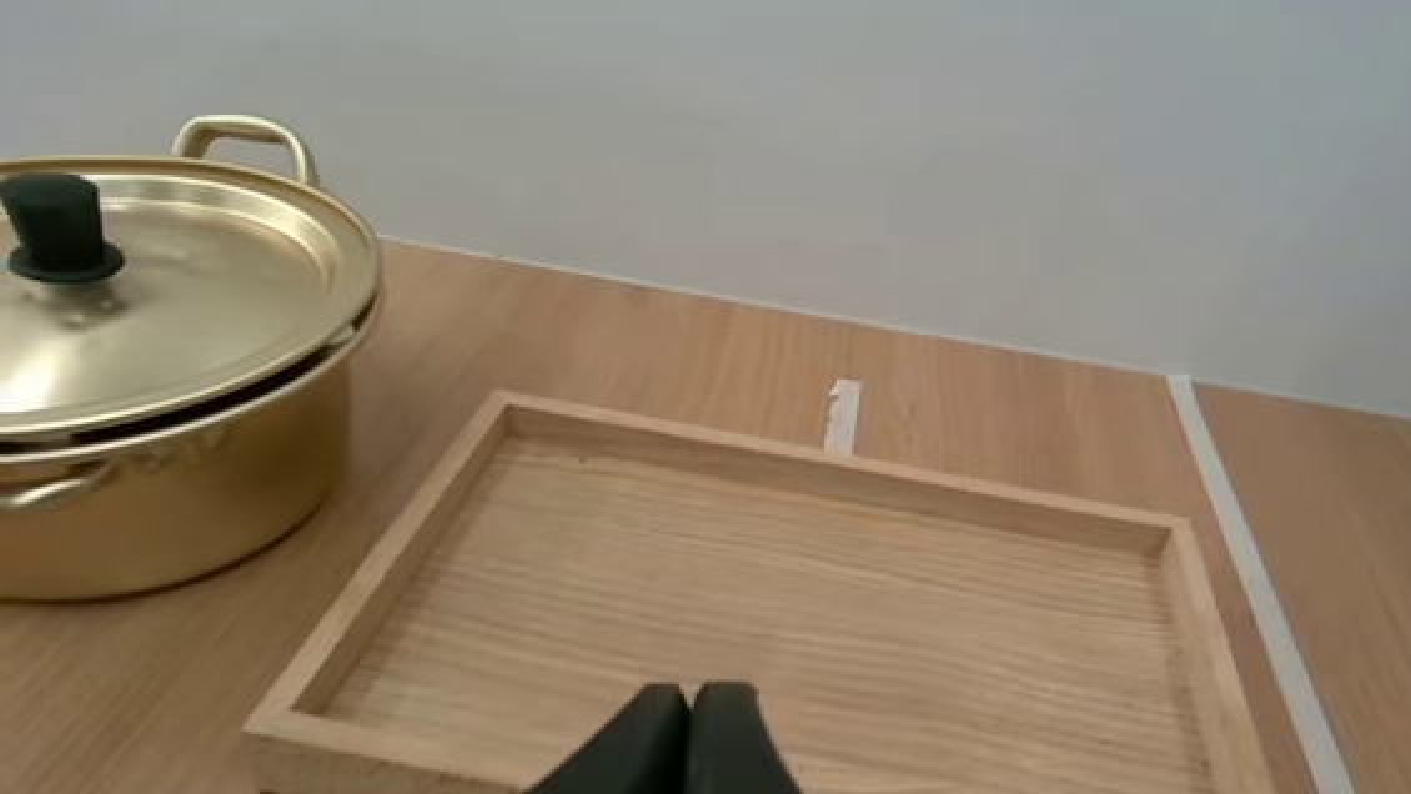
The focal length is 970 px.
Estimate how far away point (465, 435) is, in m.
0.338
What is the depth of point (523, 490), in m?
0.340
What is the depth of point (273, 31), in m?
0.443
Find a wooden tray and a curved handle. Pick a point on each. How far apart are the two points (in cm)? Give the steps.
Wooden tray: pixel (990, 667), depth ≈ 30.2 cm
Curved handle: pixel (203, 131), depth ≈ 36.1 cm
Gap across the image ≈ 34.2 cm
Depth gap = 36.1 − 30.2 = 5.9 cm
Distance = √(gap across the image² + depth gap²) = √(34.2² + 5.9²) = 34.7 cm
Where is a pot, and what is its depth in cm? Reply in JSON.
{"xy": [191, 298], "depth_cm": 28.9}
